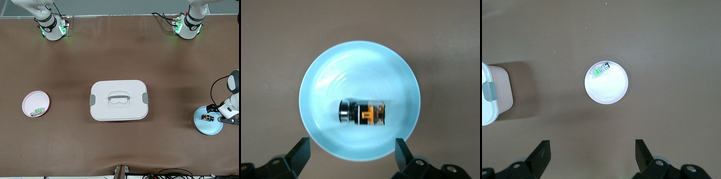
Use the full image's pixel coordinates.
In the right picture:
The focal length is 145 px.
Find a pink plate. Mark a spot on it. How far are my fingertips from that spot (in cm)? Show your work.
Where the fingertips would meet: pixel (592, 142), depth ≈ 16.4 cm
Pink plate: pixel (607, 91), depth ≈ 63.4 cm
Ahead = object depth − fingertip depth = 63.4 − 16.4 = 47.0 cm
Right of the fingertips ≈ 3.2 cm
Down from the fingertips ≈ -5.3 cm
Distance = √(ahead² + right² + down²) = √(47.0² + 3.2² + (-5.3)²) = 47.4 cm
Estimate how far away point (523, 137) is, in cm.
67.8
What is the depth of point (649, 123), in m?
0.648
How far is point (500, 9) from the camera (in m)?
0.607
